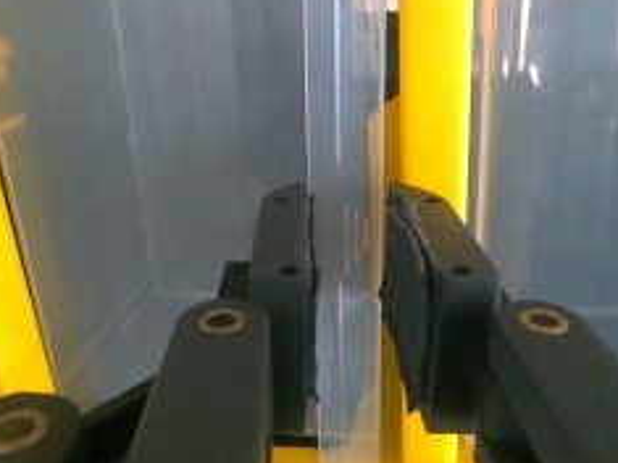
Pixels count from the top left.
What's the depth of the point at <358, 269> in this frame? Tell me briefly. I'd estimate 9.0 centimetres.
What's the depth of the point at <330, 403> in this frame? Tell me briefly. I'd estimate 9.7 centimetres.
What's the depth of the point at <17, 219> in this frame? Tell me briefly. I'd estimate 10.7 centimetres.
What's the depth of the point at <440, 366> in this frame? Tell me briefly. I'd estimate 7.8 centimetres.
